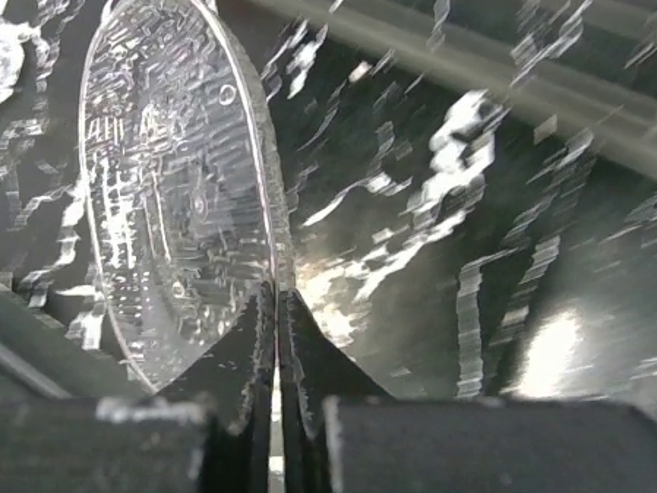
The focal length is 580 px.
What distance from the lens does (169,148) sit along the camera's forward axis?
18.9 centimetres

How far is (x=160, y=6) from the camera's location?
180 millimetres

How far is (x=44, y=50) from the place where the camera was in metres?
0.35

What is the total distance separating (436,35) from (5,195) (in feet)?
0.90

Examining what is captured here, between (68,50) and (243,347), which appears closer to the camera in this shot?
(243,347)

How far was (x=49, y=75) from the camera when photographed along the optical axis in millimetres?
344

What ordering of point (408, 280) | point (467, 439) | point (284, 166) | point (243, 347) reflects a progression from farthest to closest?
1. point (284, 166)
2. point (408, 280)
3. point (243, 347)
4. point (467, 439)

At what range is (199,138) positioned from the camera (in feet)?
0.59

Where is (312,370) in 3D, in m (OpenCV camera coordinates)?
(-0.003, 0.020, 0.092)

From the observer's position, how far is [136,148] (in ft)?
0.65

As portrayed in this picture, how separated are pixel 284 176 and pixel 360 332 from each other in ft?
0.29

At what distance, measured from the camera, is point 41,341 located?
12.97 inches

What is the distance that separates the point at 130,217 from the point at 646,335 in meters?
0.21

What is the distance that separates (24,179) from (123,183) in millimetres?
181

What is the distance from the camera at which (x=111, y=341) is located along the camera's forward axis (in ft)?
1.03

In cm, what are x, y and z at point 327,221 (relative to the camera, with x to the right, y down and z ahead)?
(-0.1, -1.2, 28.3)

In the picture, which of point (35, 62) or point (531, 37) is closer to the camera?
point (531, 37)

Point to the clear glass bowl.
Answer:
[174,163]
